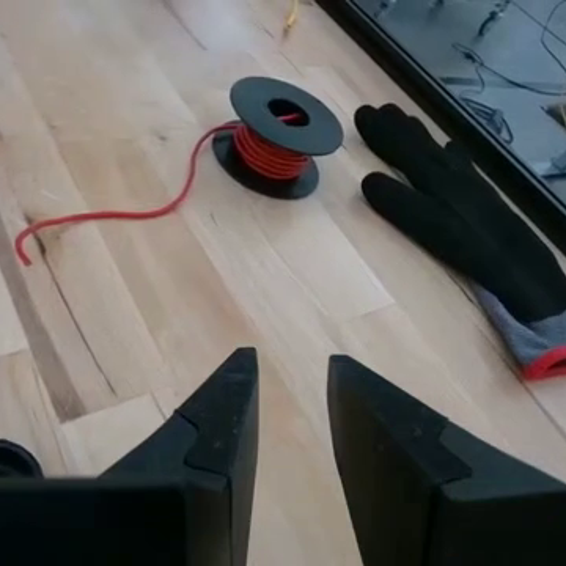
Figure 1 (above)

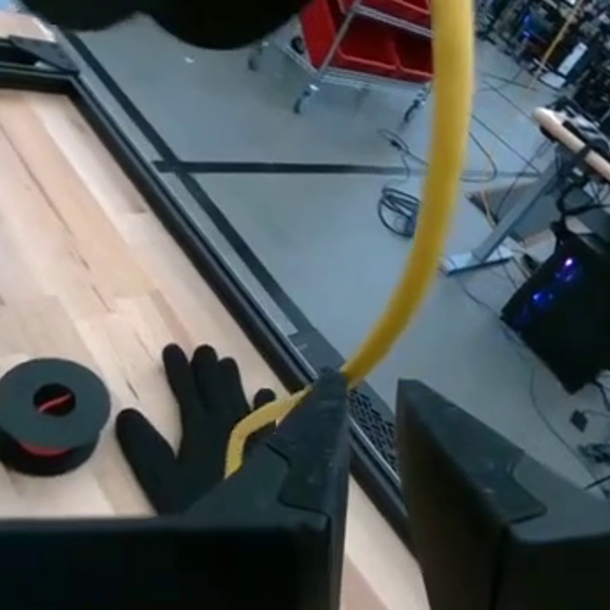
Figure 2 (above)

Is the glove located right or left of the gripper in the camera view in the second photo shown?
left
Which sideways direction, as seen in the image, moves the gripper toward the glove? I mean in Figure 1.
right
